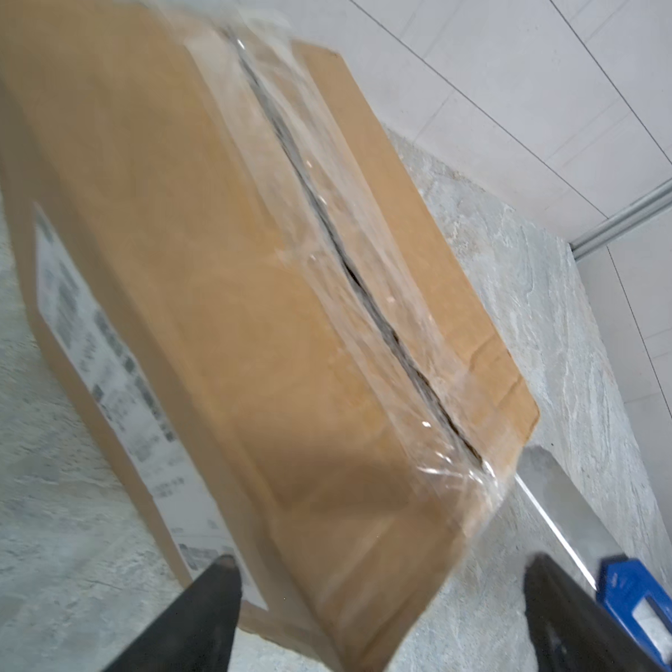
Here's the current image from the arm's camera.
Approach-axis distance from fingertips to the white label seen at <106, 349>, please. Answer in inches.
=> Something like 1.6 inches.
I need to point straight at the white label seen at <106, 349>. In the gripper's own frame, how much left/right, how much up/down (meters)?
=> You'd move 0.081 meters to the left and 0.039 meters up.
